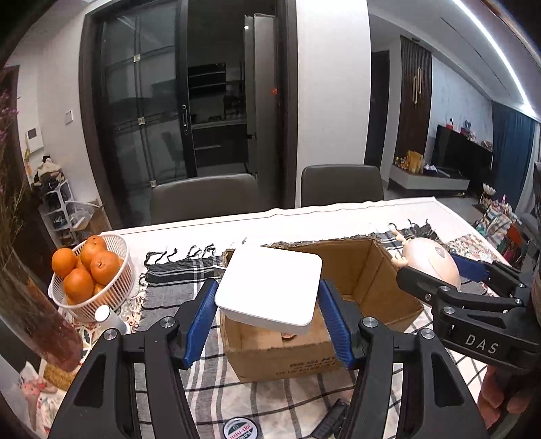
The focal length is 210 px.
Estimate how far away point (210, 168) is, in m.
3.112
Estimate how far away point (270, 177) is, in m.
1.714
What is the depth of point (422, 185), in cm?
217.0
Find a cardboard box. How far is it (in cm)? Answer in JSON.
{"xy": [357, 264], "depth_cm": 32.4}
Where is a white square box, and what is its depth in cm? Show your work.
Pixel: (267, 288)
Edge pixels: (221, 279), (316, 296)
Apparent span = √((316 - 221)² + (296 - 279)²) = 97 px
Real span ≈ 5.1 cm
Depth = focal length × real span / apparent span = 210 × 5.1 / 97 = 11.0 cm
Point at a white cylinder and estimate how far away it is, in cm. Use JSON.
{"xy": [104, 316], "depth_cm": 25.3}
